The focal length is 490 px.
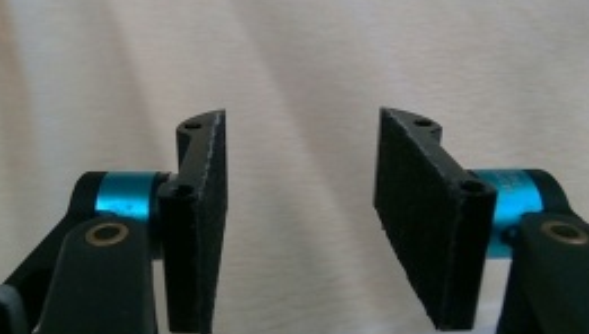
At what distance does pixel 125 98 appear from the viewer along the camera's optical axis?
0.602 feet

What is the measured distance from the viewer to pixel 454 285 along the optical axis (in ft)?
0.259

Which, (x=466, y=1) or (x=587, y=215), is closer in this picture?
(x=587, y=215)

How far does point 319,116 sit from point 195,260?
116 millimetres

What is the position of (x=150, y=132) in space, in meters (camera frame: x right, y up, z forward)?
(-0.054, 0.013, 0.178)

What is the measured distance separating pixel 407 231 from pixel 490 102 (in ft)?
0.379

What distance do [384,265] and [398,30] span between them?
0.097 m

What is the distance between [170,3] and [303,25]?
0.058 metres

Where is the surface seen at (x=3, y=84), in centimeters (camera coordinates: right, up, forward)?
(-11.6, 3.3, 18.4)

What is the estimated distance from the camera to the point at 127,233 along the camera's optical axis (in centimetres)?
6.8

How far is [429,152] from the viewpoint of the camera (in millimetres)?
87

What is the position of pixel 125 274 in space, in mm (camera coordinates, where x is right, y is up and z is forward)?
(-21, -13, 60)

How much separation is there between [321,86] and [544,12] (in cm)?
10.1

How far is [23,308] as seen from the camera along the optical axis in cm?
6.5

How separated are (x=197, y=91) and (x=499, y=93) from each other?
115 mm

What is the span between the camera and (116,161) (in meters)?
0.173

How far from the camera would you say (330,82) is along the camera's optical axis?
0.626 feet

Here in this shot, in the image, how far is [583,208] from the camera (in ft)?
0.576

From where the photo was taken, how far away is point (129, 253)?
6.4cm

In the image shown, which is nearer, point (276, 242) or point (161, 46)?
point (276, 242)
